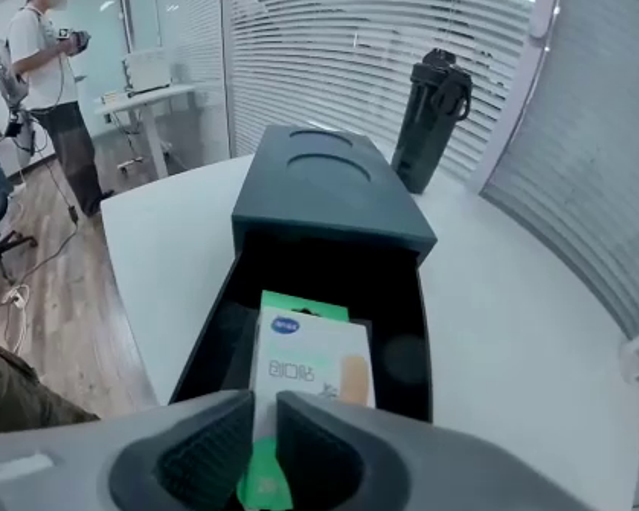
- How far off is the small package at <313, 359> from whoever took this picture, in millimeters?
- about 128 millimeters
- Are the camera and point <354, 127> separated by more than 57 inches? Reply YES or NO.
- NO
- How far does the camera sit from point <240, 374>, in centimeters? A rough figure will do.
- about 14 centimeters
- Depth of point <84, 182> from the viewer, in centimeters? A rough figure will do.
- about 105 centimeters
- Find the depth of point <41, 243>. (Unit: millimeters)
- about 958 millimeters
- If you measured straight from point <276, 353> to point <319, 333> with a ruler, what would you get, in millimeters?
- about 27 millimeters
